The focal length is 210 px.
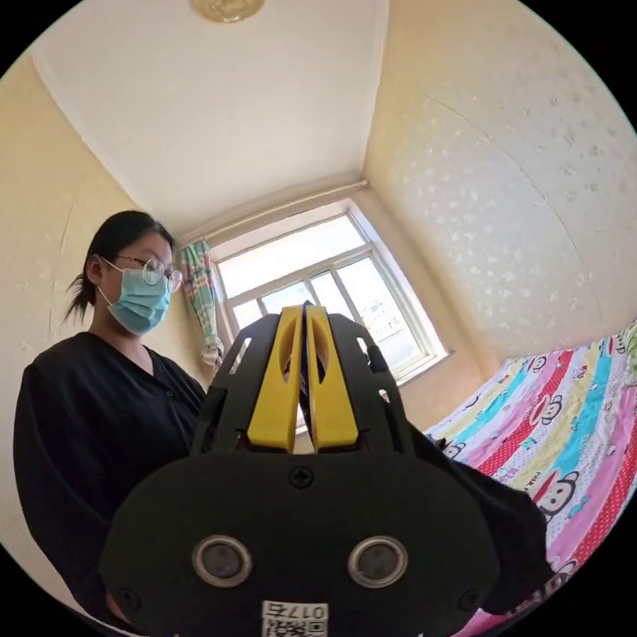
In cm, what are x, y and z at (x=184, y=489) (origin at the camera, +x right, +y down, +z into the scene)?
(-3.3, 4.4, 3.7)

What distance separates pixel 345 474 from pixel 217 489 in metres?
0.03

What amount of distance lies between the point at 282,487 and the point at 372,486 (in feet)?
0.07

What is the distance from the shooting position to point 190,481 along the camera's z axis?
0.04 meters

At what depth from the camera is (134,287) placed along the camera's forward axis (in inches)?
10.69

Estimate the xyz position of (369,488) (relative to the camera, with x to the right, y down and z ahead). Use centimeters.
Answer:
(1.3, 4.2, 4.3)

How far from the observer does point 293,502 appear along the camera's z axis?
0.04 meters

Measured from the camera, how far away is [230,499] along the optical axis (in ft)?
0.12

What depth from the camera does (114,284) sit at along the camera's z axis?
25.2 centimetres

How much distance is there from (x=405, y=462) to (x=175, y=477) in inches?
2.42

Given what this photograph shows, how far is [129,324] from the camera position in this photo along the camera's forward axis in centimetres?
28.1

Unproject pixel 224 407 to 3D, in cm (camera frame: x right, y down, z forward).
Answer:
(-3.2, 3.1, 6.6)

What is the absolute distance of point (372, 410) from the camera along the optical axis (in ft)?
0.22

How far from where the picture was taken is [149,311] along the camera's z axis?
0.980 feet

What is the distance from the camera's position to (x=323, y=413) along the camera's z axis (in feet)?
0.22
